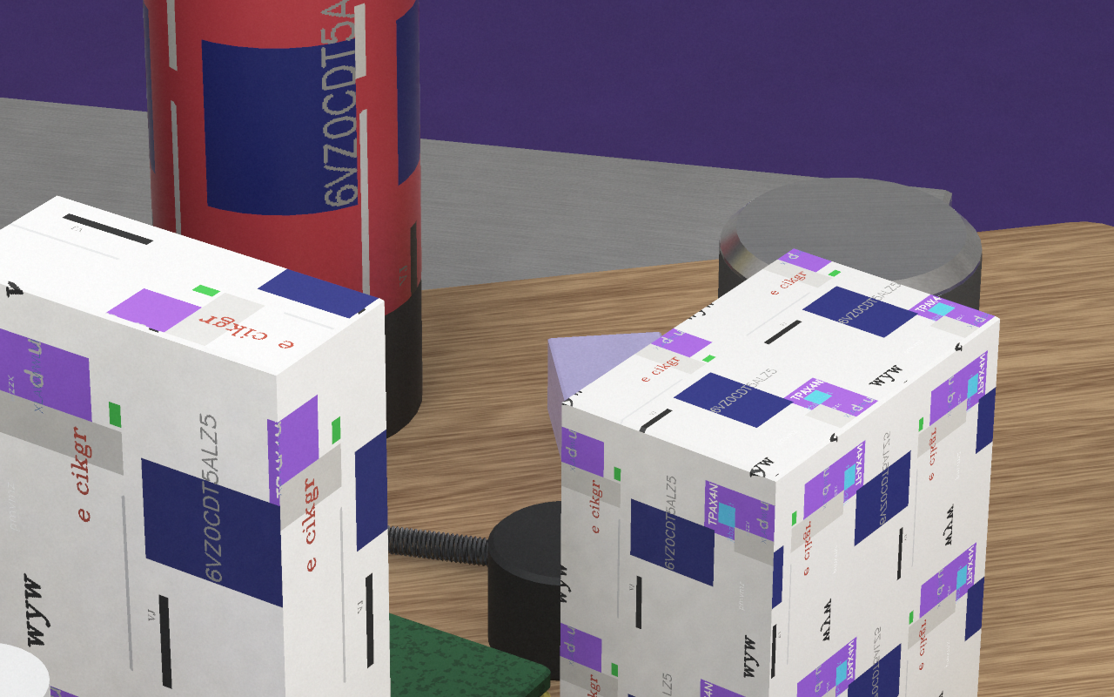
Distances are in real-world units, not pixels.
How far do you reckon the point at (392, 526) is from the point at (947, 518)?
Around 23.3 centimeters.
How far do you reckon the point at (807, 421) is from the point at (239, 541)?
Around 12.7 centimeters.
How far do you reckon the point at (359, 217) is from the point at (507, 148)?
Around 21.2 centimeters.
Could you estimate how far the point at (807, 421) is from the camera?
Around 97.1 centimeters.
Are the camera and the point at (965, 617) less than 200 centimeters apart?
Yep.
Is the point at (359, 217) set back farther from the camera than the point at (507, 148)?
Nope.
What distance is the point at (947, 518) from the camera at?
Around 102.2 centimeters.
